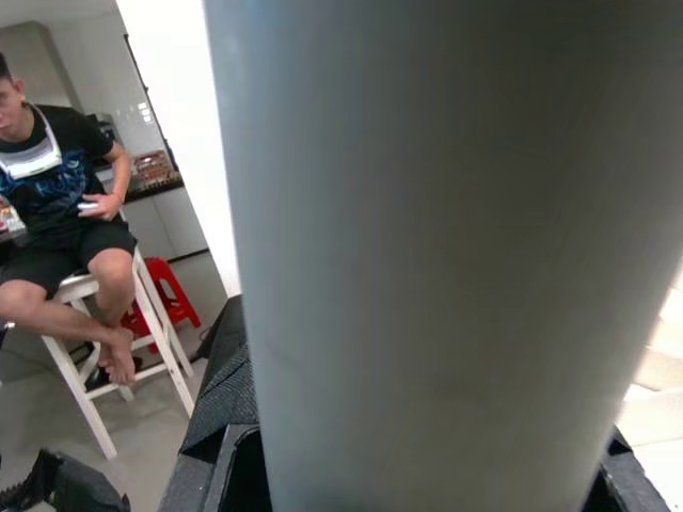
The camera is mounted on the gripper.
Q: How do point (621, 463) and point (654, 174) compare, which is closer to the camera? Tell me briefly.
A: Should be point (654, 174).
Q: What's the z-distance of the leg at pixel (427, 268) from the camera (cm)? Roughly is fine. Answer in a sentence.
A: I'd say 4 centimetres.
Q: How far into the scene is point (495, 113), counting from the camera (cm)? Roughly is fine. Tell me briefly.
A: 4 centimetres from the camera.
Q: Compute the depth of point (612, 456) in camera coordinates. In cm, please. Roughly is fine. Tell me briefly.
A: Looks like 6 centimetres.
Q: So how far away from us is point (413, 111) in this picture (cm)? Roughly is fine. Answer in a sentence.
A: Point (413, 111) sits about 4 centimetres away.
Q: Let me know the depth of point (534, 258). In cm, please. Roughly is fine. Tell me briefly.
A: Looks like 4 centimetres.
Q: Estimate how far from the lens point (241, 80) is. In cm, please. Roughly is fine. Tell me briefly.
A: 5 centimetres or so.
